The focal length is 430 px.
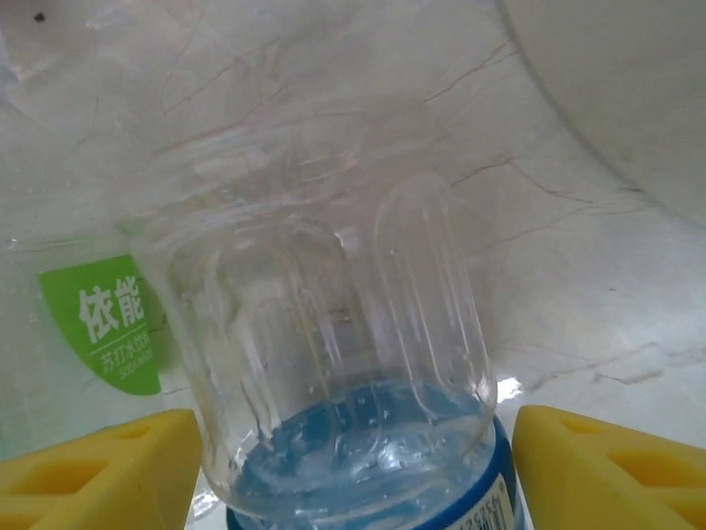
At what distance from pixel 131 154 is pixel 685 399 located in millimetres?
177

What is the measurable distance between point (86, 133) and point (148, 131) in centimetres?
1.8

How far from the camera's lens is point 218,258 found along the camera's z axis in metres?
0.13

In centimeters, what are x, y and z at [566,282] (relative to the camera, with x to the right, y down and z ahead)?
(6.3, 0.4, 12.4)

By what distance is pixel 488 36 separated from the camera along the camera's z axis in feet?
0.38

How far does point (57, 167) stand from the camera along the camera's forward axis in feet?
0.41

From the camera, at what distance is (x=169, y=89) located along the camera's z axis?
12.1cm

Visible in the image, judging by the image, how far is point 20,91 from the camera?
0.402ft

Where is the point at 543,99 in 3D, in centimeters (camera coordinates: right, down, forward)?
(5.3, -4.5, 11.6)

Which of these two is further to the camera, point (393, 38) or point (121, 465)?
point (393, 38)

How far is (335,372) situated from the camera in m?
0.13

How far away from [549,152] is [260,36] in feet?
0.28

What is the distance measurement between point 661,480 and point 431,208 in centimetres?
7.8

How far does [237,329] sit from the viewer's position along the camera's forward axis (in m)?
0.13

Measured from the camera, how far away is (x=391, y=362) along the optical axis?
0.13 meters

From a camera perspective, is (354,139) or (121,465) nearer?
(121,465)

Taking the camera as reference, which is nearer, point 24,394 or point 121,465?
point 121,465

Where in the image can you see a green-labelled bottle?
(106,326)
